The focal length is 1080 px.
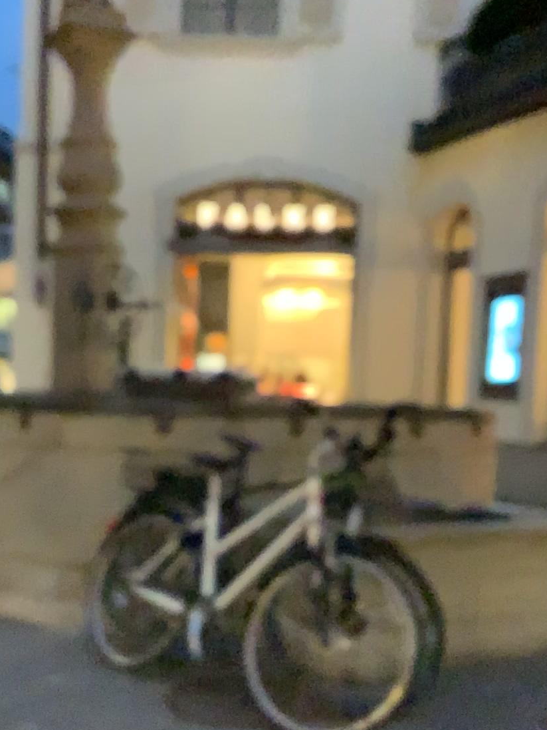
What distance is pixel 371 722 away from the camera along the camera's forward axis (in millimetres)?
3581

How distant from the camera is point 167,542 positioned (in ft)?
14.8

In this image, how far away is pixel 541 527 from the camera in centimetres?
485

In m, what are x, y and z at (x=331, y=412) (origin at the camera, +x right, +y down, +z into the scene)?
(0.23, 0.19, 4.27)

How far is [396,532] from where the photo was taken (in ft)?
15.2

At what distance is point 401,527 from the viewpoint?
15.4ft

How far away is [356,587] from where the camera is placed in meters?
3.80

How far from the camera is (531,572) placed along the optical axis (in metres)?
4.80

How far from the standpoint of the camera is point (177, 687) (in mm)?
4180

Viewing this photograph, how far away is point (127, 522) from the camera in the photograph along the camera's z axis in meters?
4.83
